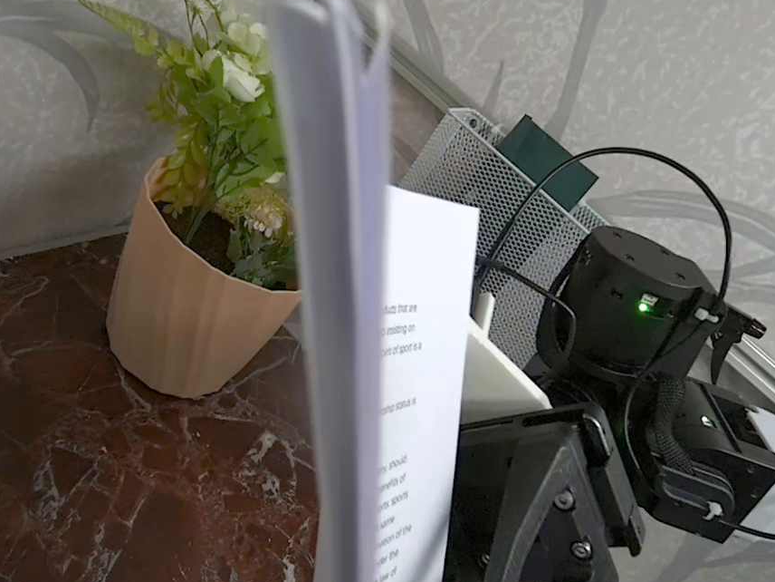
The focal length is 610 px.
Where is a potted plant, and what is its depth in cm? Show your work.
Location: (205, 286)
Opposite edges: (176, 38), (210, 390)
Size in the image = sqrt((210 - 176)**2 + (390 - 38)**2) = 354 px
Physical size ~ 32.9 cm
Distance from the camera = focal length * physical size / size in the image = 610 * 32.9 / 354 = 56.7 cm
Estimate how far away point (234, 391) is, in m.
0.729
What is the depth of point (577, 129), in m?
0.719
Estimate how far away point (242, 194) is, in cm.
64.6
